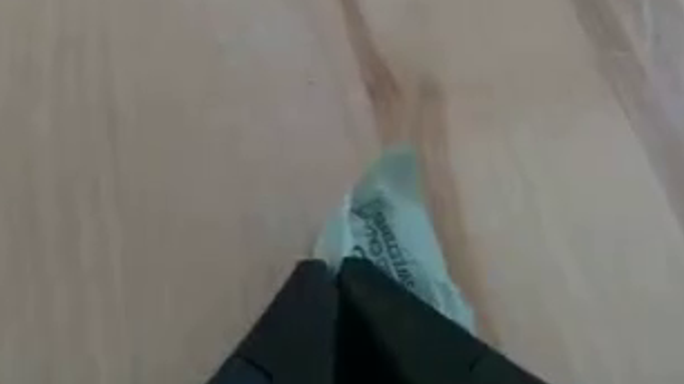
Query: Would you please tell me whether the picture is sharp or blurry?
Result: The picture is rather blurry, with soft detail throughout.
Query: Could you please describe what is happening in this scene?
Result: A dark gripper reaches in from the bottom of the view, with its tips at a small, pale greenish-white packet that has dark printing on it. The packet is over a light wooden surface with some darker grain streaks. Nothing else is clearly identifiable in view.
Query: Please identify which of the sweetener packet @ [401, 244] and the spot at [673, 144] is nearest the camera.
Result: the sweetener packet @ [401, 244]
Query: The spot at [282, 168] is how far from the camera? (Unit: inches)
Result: 4.5 inches
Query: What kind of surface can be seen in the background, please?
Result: Light-coloured wood with visible grain
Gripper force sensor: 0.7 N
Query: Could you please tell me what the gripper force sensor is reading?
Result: The gripper force sensor is reading 0.7 N.
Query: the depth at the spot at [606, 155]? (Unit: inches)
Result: 4.9 inches
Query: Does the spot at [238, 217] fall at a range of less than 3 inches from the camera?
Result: no
